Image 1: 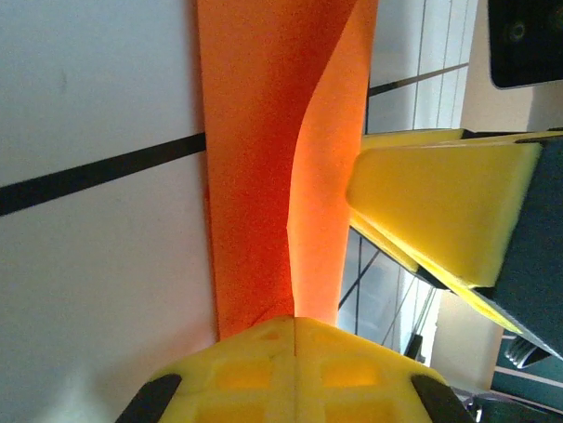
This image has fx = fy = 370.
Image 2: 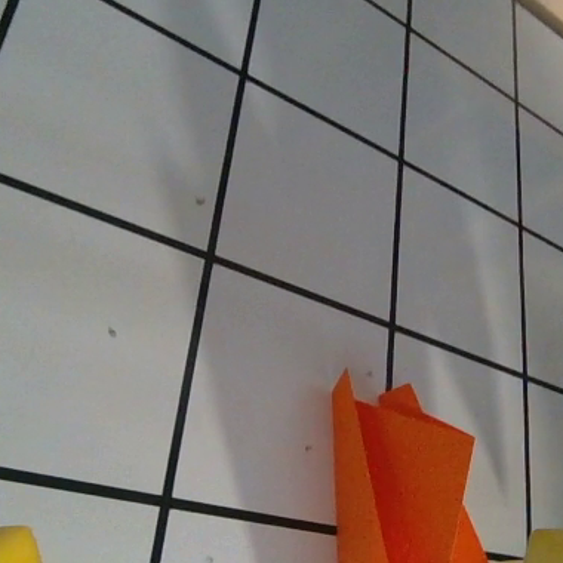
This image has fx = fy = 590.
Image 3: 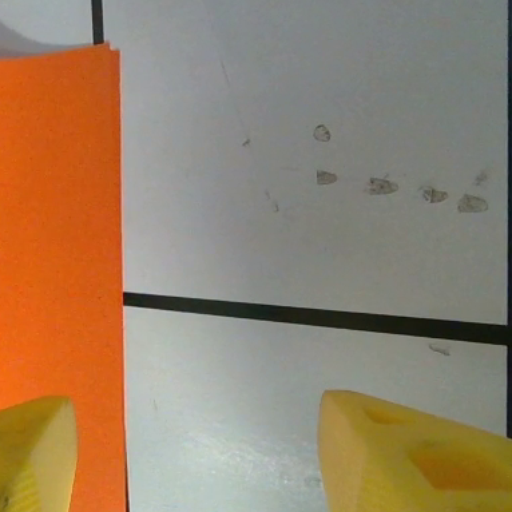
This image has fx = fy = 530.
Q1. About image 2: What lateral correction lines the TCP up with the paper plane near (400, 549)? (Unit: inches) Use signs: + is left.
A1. -1.9

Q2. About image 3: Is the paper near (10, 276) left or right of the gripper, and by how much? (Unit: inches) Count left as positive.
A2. 2.3

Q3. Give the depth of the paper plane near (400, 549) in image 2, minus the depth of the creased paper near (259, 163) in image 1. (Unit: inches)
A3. 5.0

